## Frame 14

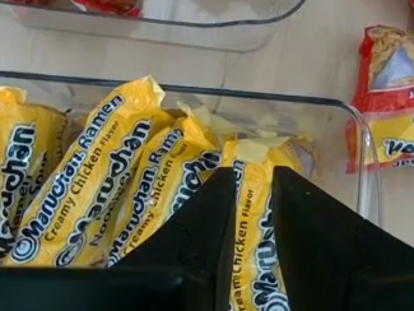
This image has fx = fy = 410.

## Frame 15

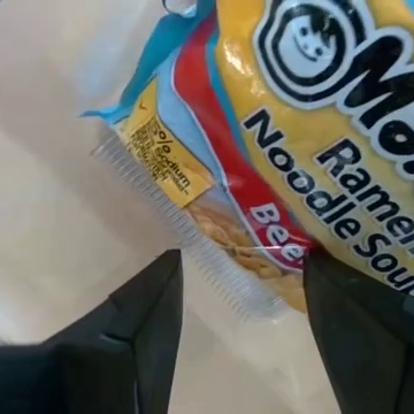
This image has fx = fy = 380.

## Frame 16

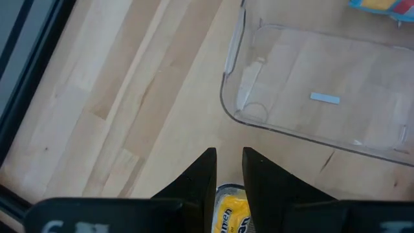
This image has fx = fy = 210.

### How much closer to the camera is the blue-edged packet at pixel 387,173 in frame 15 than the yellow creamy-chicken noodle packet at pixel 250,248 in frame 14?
0.142 m

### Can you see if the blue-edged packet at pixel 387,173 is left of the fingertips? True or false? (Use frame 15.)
false

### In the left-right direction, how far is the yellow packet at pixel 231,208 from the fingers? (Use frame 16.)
right 0.011 m

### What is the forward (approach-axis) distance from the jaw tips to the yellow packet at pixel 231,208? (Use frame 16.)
0.065 m

